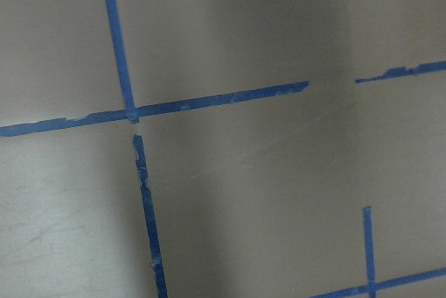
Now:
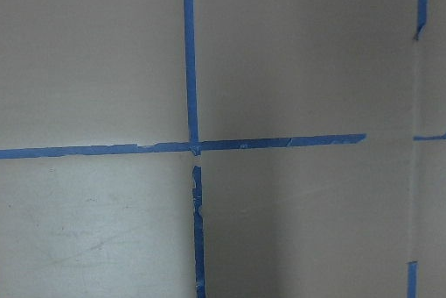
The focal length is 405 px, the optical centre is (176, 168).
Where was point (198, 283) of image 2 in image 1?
[154, 261]
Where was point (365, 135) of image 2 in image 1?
[307, 82]
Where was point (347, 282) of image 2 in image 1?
[306, 236]
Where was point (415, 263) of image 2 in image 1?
[369, 208]
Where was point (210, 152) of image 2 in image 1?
[149, 118]
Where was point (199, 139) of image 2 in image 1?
[136, 105]
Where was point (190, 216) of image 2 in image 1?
[136, 190]
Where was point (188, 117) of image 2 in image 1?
[120, 82]
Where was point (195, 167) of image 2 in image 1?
[135, 137]
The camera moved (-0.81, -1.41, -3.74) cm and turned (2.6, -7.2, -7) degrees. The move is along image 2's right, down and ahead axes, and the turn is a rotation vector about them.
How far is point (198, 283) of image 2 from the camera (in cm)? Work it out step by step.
Match in image 1: (154, 261)
Lens distortion: small
Corrected for the turn = (154, 261) rotated by (-2.6, 7.2, 7) degrees = (192, 280)
Shift in x = 192 − 198 = -6 px, too small to triangulate
Depth by eye ≈ 46.3 cm
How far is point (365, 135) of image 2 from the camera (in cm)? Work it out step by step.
Match in image 1: (307, 82)
Lens distortion: small
Corrected for the turn = (307, 82) rotated by (-2.6, 7.2, 7) degrees = (374, 118)
Shift in y = 118 − 135 = -17 px
Pixels from centre = 118 − 168 = -50 px
Depth = (focal length × move down − pixels from centre × move ahead) / shift = (405 × (-1.41) − (-50) × (-3.74)) / (-17) = (-571.05 − 187) / (-17) = -758.05 / (-17) = 44.6 cm
